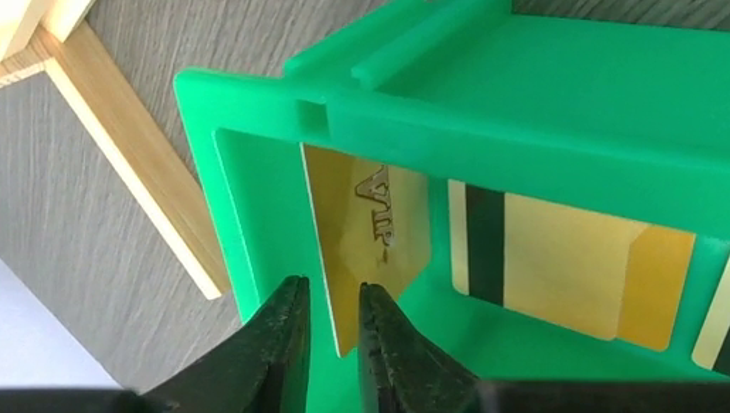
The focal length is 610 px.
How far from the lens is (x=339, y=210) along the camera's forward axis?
0.151 meters

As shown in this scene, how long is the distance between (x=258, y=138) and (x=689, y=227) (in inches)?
3.33

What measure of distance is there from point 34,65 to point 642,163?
0.807 ft

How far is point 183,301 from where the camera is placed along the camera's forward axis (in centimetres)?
35.6

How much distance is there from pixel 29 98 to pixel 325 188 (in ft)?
0.879

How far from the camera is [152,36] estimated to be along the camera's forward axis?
0.799 feet

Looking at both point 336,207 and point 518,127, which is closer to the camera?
point 518,127

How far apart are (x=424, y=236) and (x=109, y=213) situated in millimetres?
225

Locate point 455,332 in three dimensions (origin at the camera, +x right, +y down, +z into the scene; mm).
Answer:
(29, 41, 200)

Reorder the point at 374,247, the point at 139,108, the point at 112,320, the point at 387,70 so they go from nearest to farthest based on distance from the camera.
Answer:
the point at 387,70, the point at 374,247, the point at 139,108, the point at 112,320

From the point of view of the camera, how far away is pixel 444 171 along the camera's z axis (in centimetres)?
9.4

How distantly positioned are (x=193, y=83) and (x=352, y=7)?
0.266ft

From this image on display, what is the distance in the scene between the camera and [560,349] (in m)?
0.190

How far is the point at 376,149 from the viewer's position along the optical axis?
100 millimetres

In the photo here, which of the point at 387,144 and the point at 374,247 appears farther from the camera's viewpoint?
the point at 374,247

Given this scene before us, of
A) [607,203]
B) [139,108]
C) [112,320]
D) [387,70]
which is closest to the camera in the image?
[607,203]

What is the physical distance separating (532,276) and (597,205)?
11.2 centimetres

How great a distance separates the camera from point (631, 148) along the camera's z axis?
3.03 inches

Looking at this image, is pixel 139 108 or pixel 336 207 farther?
pixel 139 108

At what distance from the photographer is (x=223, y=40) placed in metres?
0.222

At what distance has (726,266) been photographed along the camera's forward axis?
0.509 feet

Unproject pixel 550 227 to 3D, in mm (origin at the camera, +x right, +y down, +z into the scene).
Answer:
(53, 6, 178)

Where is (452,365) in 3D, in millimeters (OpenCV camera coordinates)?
(13, 23, 90)
